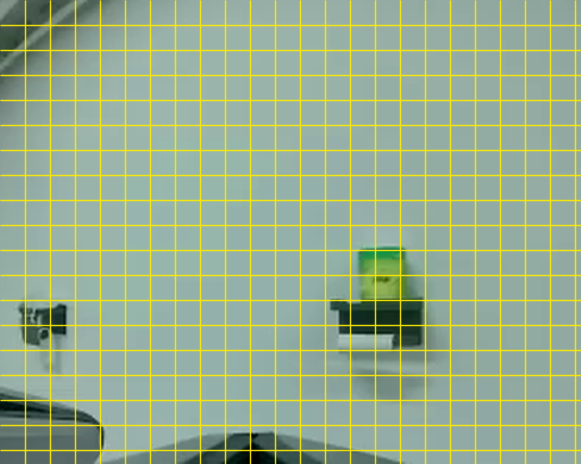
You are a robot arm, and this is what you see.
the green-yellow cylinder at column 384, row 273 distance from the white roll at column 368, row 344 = 133 mm
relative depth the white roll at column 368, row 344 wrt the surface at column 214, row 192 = -282 mm
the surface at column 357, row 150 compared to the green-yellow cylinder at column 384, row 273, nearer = the green-yellow cylinder at column 384, row 273
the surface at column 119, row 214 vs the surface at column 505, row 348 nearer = the surface at column 505, row 348
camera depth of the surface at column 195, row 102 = 957 mm
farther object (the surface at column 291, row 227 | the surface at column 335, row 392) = the surface at column 291, row 227
